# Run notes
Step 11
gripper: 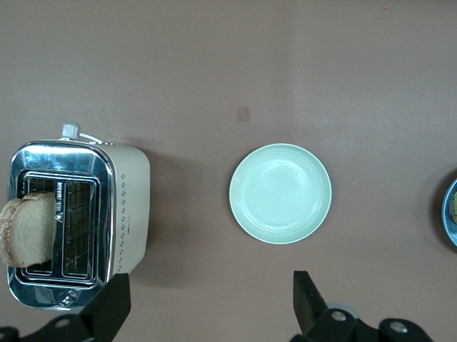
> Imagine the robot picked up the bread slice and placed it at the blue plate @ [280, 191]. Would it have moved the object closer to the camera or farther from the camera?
farther
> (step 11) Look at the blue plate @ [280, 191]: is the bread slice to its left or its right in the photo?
left
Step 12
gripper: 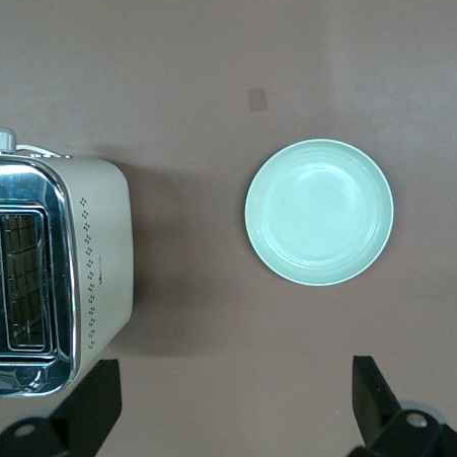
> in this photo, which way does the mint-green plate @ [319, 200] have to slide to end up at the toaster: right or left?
left
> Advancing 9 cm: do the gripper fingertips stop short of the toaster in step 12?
yep
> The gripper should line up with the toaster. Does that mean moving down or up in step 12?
up
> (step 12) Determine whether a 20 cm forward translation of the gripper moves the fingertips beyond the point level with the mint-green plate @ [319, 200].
nope
